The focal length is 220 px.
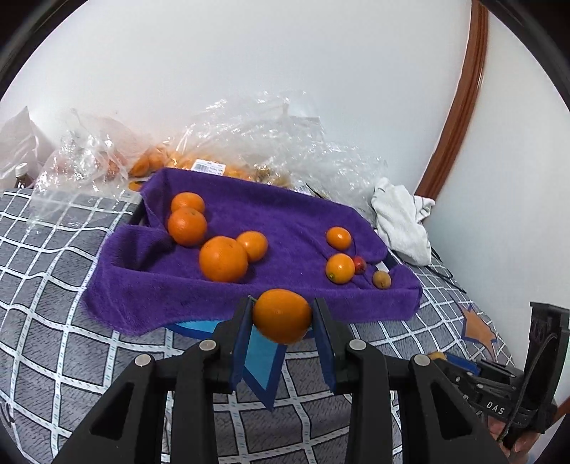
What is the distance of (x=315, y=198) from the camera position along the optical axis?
14.03 inches

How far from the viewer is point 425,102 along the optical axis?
17.16 inches

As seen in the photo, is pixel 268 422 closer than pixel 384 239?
Yes

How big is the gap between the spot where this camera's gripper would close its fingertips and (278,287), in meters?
0.06

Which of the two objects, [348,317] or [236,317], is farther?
[348,317]

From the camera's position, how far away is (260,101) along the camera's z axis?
0.37 metres

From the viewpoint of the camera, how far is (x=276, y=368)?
147 mm

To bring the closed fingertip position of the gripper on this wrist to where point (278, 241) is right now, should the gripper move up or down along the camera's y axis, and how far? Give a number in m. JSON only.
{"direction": "up", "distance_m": 0.041}

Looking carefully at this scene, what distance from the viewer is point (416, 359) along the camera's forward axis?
6.4cm

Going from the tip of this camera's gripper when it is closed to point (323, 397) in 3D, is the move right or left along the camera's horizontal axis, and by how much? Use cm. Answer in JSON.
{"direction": "right", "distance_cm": 3.2}

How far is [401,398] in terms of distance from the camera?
0.197 ft

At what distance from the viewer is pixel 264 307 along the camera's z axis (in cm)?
10.7

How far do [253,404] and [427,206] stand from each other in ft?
1.57

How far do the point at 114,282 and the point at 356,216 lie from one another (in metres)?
0.36

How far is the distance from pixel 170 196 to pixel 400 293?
309 mm

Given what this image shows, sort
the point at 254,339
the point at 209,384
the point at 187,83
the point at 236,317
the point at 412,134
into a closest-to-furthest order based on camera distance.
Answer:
the point at 209,384
the point at 236,317
the point at 254,339
the point at 187,83
the point at 412,134

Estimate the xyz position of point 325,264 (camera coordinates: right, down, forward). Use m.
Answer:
(0.055, 0.022, 0.270)

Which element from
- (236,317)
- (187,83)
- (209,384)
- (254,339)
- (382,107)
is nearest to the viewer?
(209,384)

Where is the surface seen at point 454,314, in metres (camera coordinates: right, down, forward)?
(0.303, 0.118, 0.282)

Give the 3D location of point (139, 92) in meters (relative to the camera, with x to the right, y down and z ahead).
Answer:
(-0.288, -0.313, 0.287)

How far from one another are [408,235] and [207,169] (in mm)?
376

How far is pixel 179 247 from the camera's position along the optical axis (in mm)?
203

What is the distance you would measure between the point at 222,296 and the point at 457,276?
2.149 feet

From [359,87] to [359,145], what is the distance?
0.15m

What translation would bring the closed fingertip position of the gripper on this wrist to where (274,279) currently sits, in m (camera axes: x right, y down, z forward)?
(-0.007, -0.002, 0.088)

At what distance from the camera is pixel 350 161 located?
1.388 feet

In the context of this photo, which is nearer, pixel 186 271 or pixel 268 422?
pixel 268 422
